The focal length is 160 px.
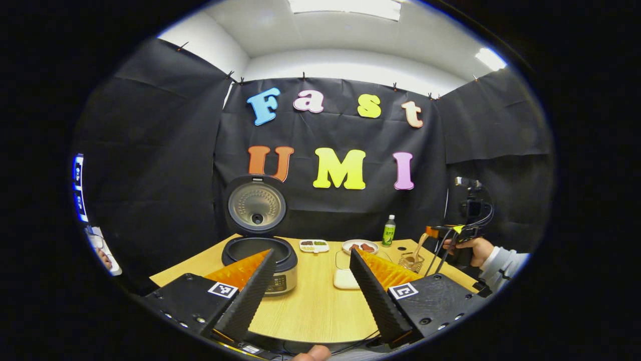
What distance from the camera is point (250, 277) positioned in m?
0.087

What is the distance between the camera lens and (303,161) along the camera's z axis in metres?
0.989

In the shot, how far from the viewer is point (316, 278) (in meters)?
0.471

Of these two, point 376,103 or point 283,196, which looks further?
point 376,103

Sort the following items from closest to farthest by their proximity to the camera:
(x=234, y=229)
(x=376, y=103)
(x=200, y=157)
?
1. (x=234, y=229)
2. (x=200, y=157)
3. (x=376, y=103)

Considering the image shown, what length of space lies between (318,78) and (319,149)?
27.94 inches

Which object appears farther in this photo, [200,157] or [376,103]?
[376,103]

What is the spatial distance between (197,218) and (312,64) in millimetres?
1721

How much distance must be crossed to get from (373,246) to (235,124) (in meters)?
1.277

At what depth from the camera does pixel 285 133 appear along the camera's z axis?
1006 mm

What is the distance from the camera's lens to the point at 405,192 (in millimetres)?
931

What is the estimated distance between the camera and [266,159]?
3.242ft

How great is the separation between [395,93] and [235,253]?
1509 millimetres

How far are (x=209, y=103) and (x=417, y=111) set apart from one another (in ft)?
5.205

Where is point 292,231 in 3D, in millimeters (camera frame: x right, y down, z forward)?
(-162, 352, 936)

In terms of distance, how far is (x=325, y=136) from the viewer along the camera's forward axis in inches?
39.55

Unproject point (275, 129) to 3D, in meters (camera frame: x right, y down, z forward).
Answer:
(-0.290, -0.402, 1.005)

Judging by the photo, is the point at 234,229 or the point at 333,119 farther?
the point at 333,119

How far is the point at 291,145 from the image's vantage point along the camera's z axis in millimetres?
998

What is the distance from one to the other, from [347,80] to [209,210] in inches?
59.95

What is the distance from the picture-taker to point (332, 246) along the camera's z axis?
31.08 inches

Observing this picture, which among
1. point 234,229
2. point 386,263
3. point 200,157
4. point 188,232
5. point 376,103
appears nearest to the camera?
point 386,263

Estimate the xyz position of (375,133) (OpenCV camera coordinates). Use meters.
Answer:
(0.384, -0.369, 0.985)
